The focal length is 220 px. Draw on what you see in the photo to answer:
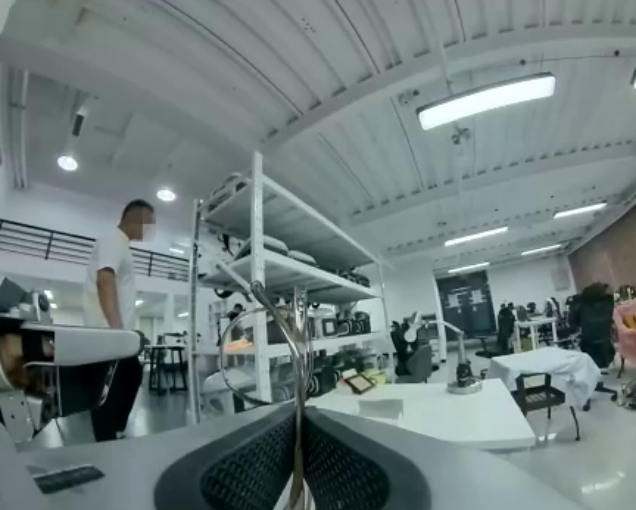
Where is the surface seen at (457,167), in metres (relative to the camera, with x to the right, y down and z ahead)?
(1.753, -1.153, 2.580)

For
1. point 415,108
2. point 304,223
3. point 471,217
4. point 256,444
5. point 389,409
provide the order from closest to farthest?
point 256,444, point 389,409, point 304,223, point 415,108, point 471,217

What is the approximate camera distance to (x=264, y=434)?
70 millimetres

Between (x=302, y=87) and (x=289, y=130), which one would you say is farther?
(x=289, y=130)

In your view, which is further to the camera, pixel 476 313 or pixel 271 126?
pixel 476 313

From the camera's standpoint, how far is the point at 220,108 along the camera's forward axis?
1.68m

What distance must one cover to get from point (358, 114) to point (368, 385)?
7.157 feet

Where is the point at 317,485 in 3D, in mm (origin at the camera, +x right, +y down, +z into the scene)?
(2, 107, 71)

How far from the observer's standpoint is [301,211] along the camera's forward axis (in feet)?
4.82

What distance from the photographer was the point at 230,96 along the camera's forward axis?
5.263 ft

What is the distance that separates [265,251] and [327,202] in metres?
2.47

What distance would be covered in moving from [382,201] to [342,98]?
1.91m

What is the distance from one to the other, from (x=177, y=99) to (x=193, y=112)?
0.592ft

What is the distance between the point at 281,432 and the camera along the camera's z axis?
0.08m

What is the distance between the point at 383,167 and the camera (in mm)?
2659

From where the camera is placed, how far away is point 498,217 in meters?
3.88

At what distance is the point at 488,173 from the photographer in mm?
2661
